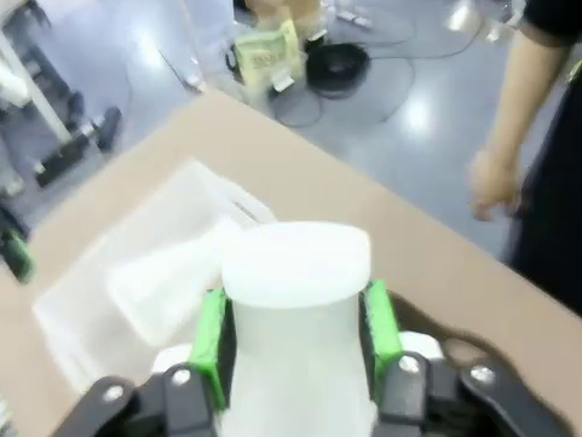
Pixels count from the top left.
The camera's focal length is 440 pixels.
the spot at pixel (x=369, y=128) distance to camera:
188.2 centimeters
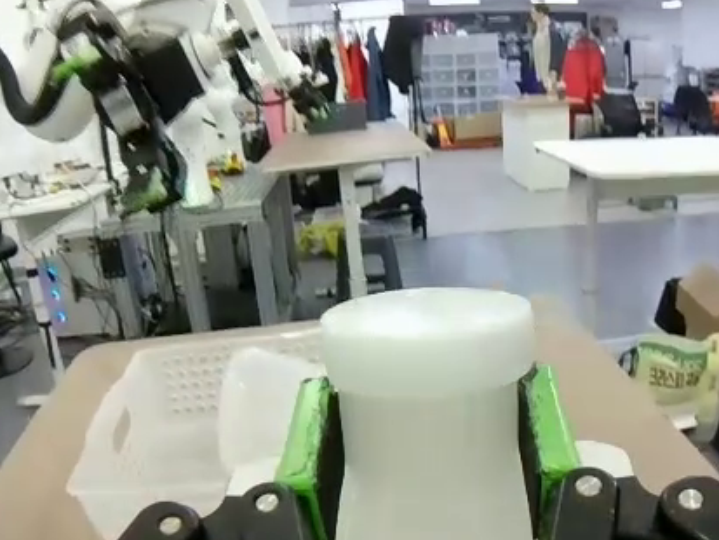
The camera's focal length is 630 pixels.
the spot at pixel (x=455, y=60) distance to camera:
595.6 centimeters
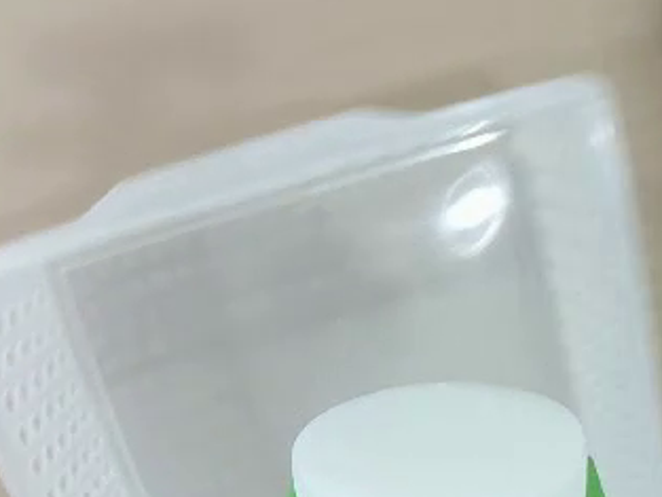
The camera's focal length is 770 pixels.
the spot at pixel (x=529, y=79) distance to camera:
28.0 centimeters
